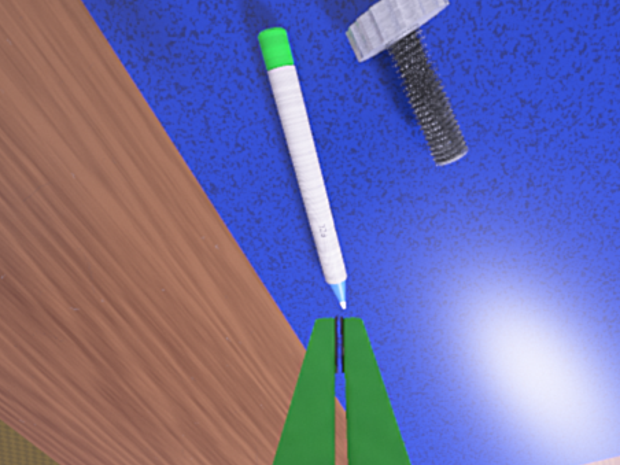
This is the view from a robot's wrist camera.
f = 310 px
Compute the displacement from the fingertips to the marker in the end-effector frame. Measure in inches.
Left: 0.6 inches, then up: 2.0 inches, then forward: 2.5 inches.
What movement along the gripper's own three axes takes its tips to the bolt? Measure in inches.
Right: 1.2 inches, then up: 3.5 inches, then forward: 1.8 inches.
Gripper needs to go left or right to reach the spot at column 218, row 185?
Left.
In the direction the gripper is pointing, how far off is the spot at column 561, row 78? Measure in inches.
2.8 inches.
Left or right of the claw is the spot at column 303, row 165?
Left.
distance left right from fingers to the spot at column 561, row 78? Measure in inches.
Right: 4.2 inches.
